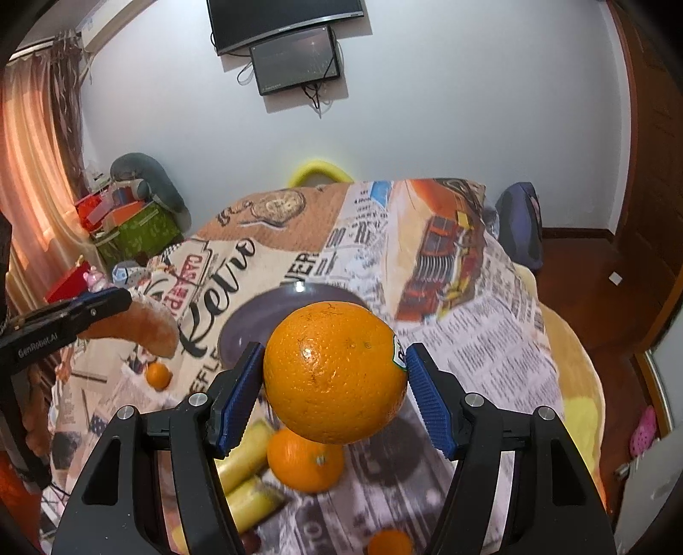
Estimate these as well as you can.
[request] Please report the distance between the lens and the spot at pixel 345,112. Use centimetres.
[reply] 107.3 cm.
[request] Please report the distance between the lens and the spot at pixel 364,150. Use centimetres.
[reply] 118.4 cm.
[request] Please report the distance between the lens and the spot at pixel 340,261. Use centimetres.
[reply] 43.9 cm.
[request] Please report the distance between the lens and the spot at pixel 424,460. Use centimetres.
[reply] 18.1 cm.
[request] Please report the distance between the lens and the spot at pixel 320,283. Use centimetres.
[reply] 39.0 cm.
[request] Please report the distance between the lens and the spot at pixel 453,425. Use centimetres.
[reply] 6.2 cm.
